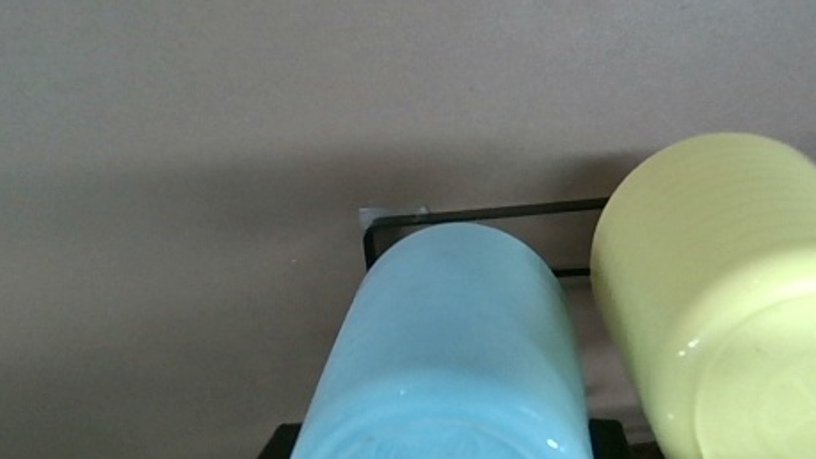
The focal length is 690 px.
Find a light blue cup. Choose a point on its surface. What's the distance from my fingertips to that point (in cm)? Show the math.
Where the fingertips would meet: pixel (451, 451), depth: about 16.4 cm
Light blue cup: pixel (440, 433), depth: about 12.5 cm
Ahead = object depth - fingertip depth = 12.5 - 16.4 = -3.9 cm
Right of the fingertips: about 0.0 cm
Down from the fingertips: about -1.8 cm
Straight-line distance = sqrt(ahead^2 + right^2 + down^2) = sqrt((-3.9)^2 + 0.0^2 + (-1.8)^2) = 4.3 cm
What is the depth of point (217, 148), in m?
0.270
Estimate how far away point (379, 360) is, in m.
0.138
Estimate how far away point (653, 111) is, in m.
0.272
